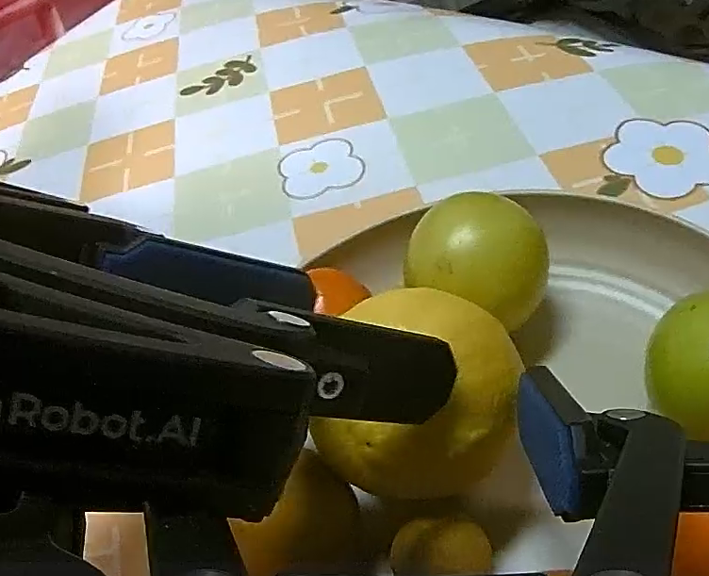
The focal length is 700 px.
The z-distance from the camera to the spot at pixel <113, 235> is 16.3cm.
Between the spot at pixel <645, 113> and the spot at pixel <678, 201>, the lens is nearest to the spot at pixel <678, 201>.
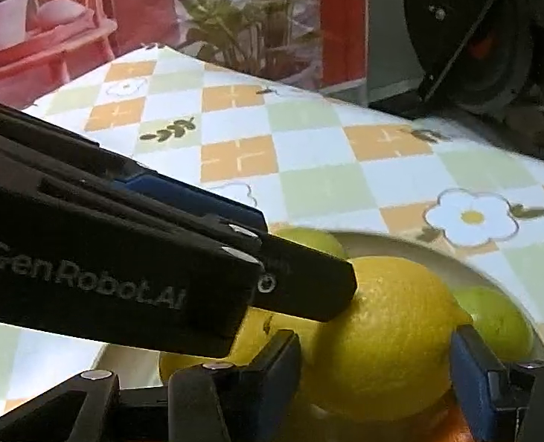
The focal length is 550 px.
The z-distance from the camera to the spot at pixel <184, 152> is 42.7cm.
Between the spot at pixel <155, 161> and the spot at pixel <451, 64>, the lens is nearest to the spot at pixel <155, 161>.
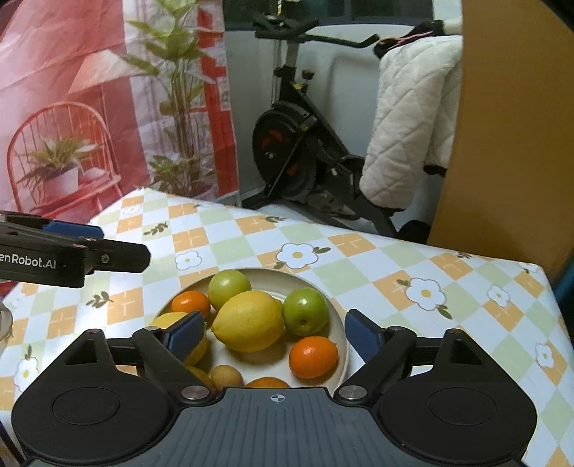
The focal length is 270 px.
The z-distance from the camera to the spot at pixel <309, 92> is 126.0cm.
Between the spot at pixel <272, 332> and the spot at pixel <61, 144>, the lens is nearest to the spot at pixel <272, 332>.
